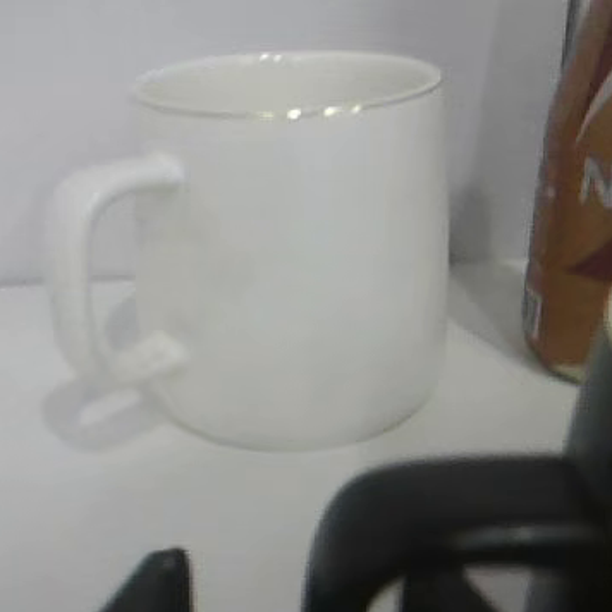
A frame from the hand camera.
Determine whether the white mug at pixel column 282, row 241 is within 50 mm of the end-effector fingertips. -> no
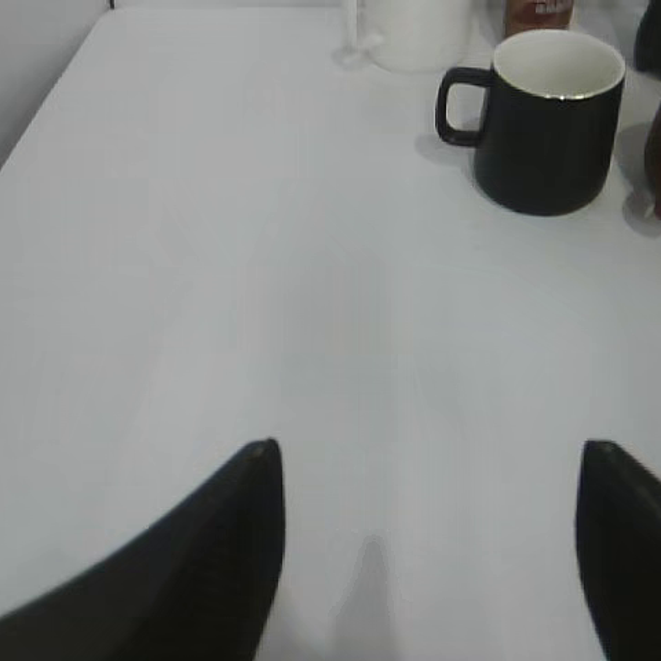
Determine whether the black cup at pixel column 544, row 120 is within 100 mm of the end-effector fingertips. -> no
